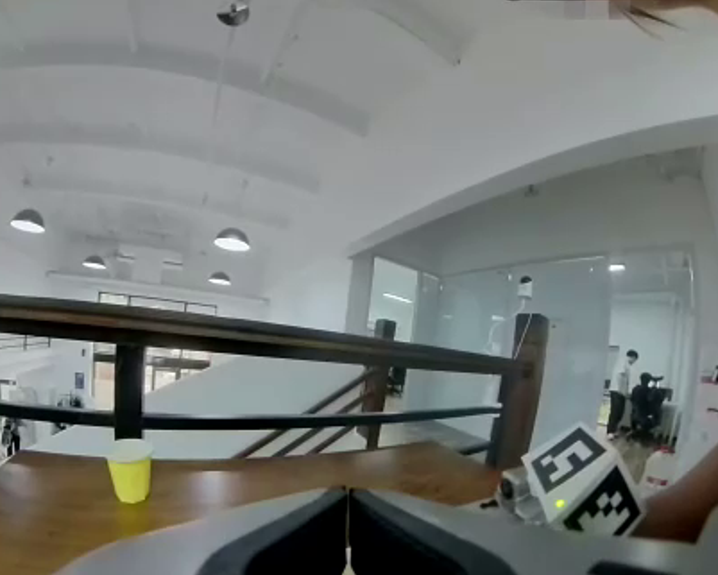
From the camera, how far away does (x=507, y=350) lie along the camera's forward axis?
3.191 metres

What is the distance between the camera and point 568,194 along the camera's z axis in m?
2.662

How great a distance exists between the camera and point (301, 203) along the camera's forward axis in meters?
4.734

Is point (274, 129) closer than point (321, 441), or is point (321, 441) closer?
point (321, 441)

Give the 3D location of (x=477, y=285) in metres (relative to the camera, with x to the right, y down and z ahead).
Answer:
(1.731, -0.072, 3.878)

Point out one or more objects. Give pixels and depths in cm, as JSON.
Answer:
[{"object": "cup", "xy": [129, 473], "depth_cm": 23.3}]

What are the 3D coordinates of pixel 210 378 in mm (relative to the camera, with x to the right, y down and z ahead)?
(-1099, 633, 1736)

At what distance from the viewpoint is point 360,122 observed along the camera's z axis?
130.34 inches

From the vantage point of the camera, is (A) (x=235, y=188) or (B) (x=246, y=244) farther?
(A) (x=235, y=188)

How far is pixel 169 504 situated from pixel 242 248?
12.614 feet

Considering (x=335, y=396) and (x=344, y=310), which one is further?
(x=344, y=310)

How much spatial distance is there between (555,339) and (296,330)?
328.1cm

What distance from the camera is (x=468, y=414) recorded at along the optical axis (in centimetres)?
97.7

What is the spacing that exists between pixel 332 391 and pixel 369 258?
207.9 centimetres

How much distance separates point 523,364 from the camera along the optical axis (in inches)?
49.22

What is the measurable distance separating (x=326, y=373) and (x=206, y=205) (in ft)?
13.499

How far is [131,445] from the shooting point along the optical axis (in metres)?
0.273

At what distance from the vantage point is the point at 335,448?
7.123 ft
